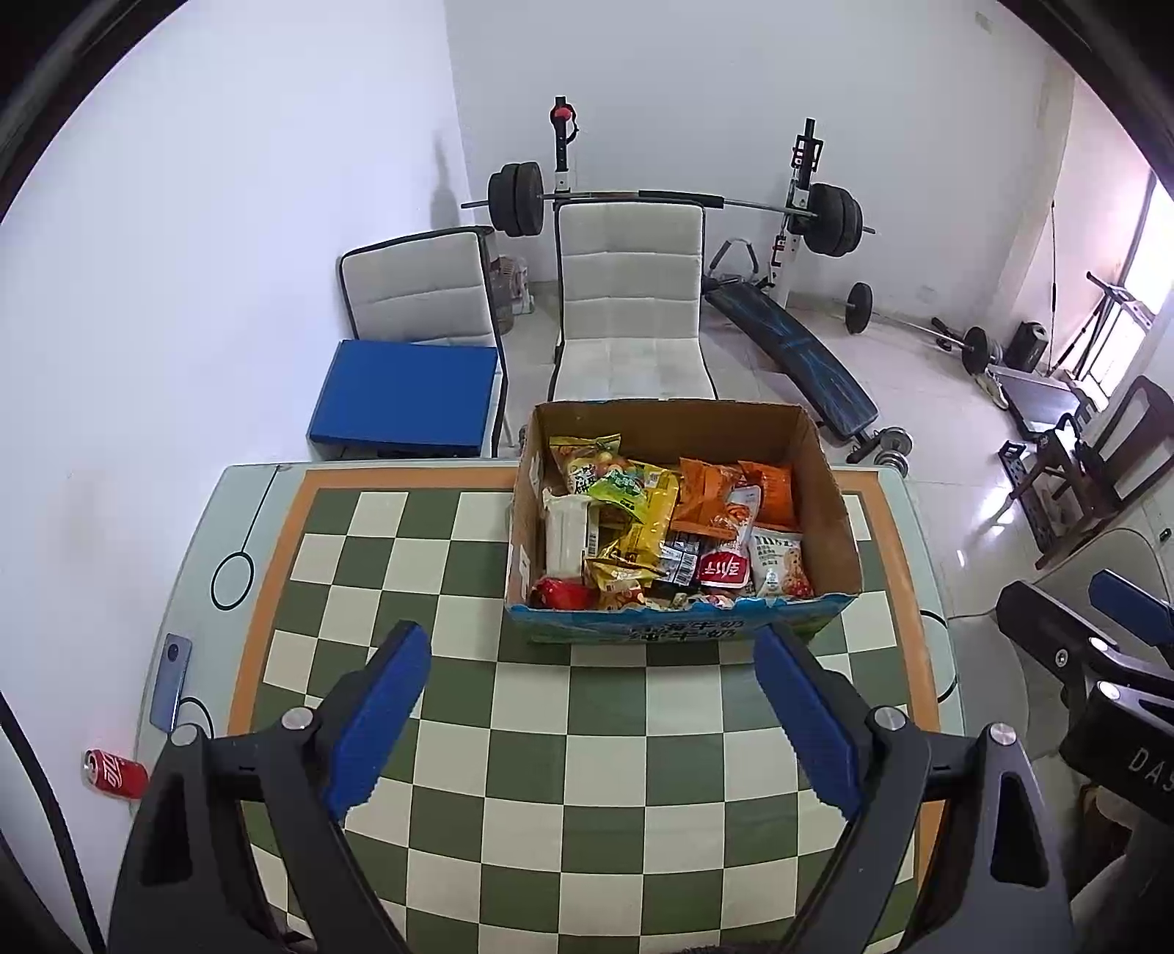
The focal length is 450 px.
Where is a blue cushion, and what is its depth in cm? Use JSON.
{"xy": [389, 395], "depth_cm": 97.9}
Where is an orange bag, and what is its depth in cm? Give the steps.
Location: (776, 514)
Endpoints: (765, 464), (773, 529)
Span in pixels = sqrt((773 - 765)**2 + (529 - 464)**2) = 65 px
Real span ~ 7.8 cm
Depth = focal length * real span / span in pixels = 450 * 7.8 / 65 = 54.0 cm
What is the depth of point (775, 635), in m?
0.10
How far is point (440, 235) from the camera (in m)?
0.91
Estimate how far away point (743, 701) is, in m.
0.42
